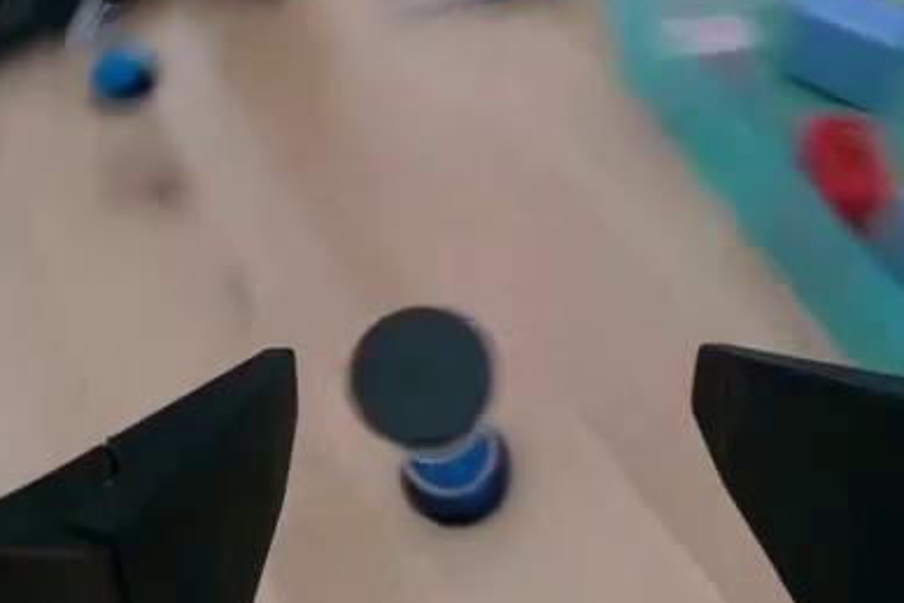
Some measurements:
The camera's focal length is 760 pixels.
Taking the top-left corner as the origin, which would have the minimum y pixel coordinate, the black round cap at pixel column 420, row 364 or the red plug block at pixel column 844, row 164?
(a) the red plug block
(b) the black round cap
Answer:
(a)
To keep a tool well away from the black round cap at pixel column 420, row 364, on which side of the red plug block at pixel column 844, row 164 should it wait, right or left in the image?
(a) left
(b) right
Answer:
(b)
If the camera pans right, does the red plug block at pixel column 844, row 164 leave the frame later or earlier than whatever is at the centre right now?
(a) later
(b) earlier
Answer:
(a)
With y growing downward, would a filter keeping objects whose y is greater than the y of the black round cap at pixel column 420, row 364 keep the red plug block at pixel column 844, row 164?
(a) yes
(b) no
Answer:
(b)
